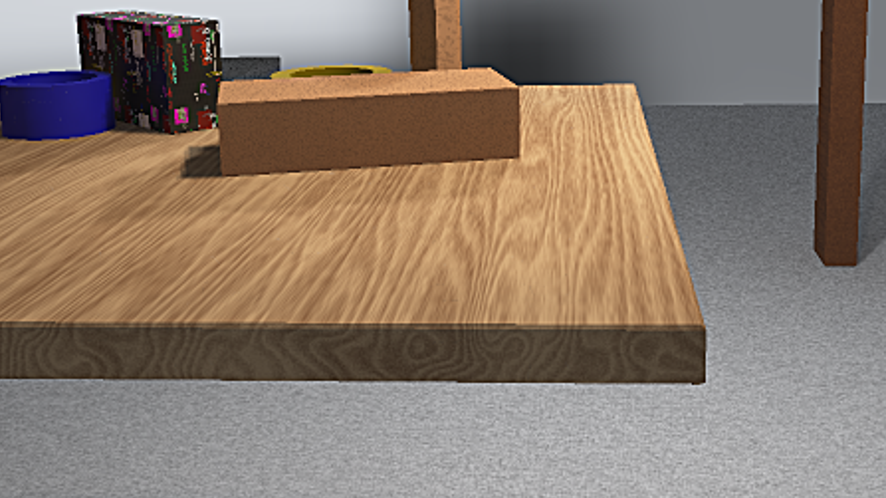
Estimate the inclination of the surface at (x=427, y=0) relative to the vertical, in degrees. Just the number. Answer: 0
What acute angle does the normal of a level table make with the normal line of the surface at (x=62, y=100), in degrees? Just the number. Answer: 90
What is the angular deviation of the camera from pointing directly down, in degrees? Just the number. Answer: 74
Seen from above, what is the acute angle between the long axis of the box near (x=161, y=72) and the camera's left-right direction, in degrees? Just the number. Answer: 50
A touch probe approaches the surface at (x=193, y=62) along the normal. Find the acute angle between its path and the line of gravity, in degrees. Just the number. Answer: 90
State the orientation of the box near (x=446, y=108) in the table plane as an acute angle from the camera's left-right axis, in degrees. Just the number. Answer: 9
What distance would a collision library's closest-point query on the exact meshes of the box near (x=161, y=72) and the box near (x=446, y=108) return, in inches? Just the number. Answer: 3.5
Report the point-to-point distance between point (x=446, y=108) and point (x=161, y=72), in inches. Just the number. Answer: 11.7
